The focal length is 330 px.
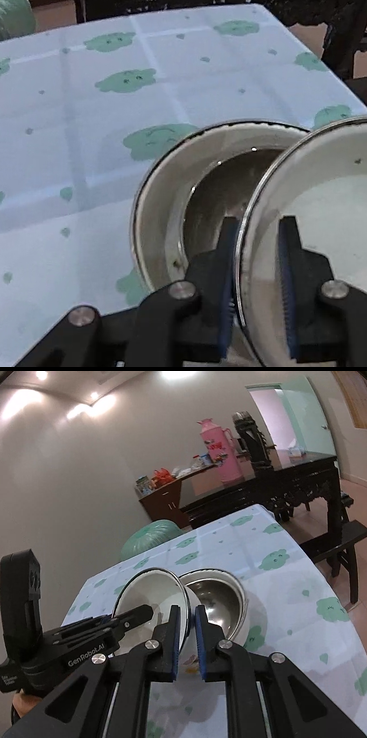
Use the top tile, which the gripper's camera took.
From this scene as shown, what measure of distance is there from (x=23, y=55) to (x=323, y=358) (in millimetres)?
433

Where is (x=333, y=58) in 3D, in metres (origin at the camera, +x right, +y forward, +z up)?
(0.548, 1.070, 0.466)

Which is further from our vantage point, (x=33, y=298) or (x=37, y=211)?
(x=37, y=211)

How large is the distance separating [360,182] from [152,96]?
23.9cm

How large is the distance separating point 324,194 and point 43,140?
249 millimetres

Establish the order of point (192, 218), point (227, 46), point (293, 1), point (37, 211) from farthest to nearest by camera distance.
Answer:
1. point (293, 1)
2. point (227, 46)
3. point (37, 211)
4. point (192, 218)

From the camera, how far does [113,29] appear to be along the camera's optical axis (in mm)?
405

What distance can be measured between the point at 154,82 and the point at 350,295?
30.7cm

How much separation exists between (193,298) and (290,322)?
0.03 m

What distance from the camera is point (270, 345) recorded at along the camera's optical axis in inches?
3.96

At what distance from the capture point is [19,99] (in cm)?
31.6

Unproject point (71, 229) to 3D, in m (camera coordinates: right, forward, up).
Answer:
(-0.085, 0.237, -0.035)

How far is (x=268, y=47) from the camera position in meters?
0.39

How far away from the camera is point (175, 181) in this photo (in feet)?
0.64

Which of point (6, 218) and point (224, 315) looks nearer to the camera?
point (224, 315)

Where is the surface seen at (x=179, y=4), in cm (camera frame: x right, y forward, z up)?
(-2.7, 67.2, 40.3)

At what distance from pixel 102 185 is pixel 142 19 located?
282 mm

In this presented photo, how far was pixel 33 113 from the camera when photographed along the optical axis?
0.999 feet

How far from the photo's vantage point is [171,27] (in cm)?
41.1

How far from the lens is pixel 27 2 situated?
938 millimetres

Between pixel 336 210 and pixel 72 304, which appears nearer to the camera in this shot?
pixel 336 210

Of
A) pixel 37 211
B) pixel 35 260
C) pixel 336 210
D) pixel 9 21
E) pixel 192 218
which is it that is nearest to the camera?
pixel 336 210

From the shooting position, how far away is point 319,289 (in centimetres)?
7.5
